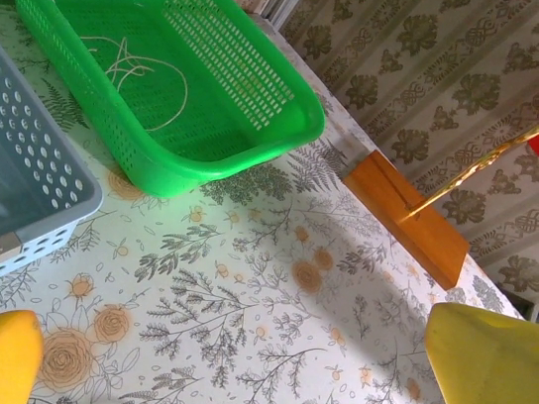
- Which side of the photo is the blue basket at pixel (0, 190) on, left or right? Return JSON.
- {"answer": "left"}
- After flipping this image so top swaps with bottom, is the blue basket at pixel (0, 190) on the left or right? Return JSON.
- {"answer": "left"}
